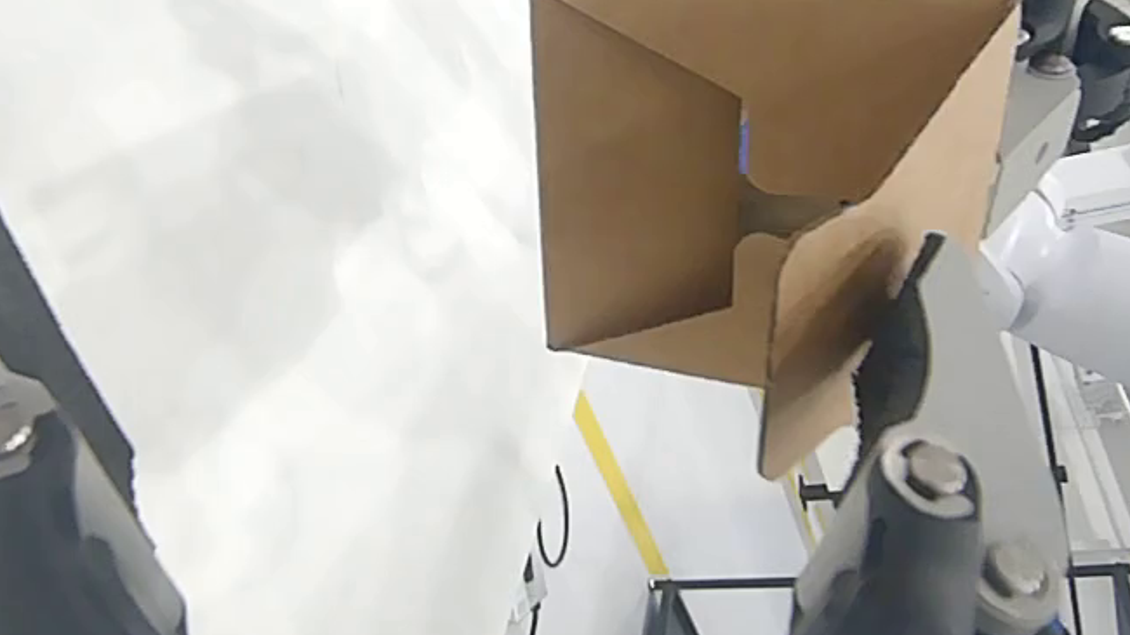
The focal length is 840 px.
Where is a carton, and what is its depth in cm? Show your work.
Pixel: (677, 176)
Endpoints: (539, 208), (991, 196)
Size in pixels = √((991 − 539)² + (208 − 196)²) = 452 px
Real size ≈ 8.2 cm
Distance from the camera = focal length × real size ÷ size in pixels = 840 × 8.2 ÷ 452 = 15.2 cm
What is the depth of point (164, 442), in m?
0.275
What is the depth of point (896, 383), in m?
0.105
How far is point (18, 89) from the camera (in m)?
0.250
